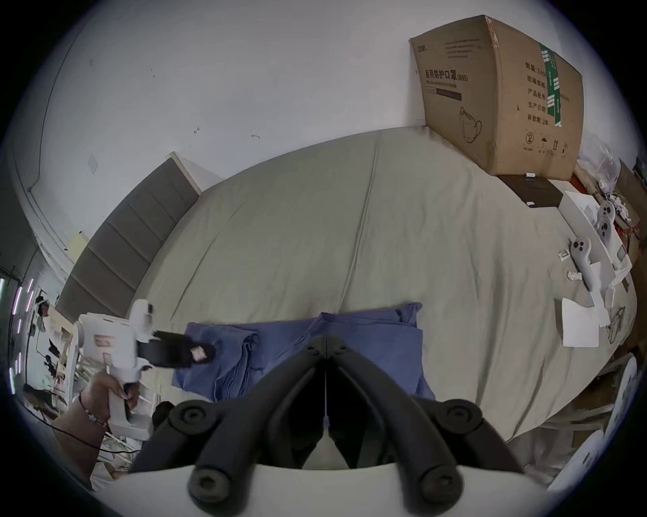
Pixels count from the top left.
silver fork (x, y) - not found
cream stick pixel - cream stick not found
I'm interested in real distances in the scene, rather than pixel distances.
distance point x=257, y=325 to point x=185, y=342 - 0.134 m
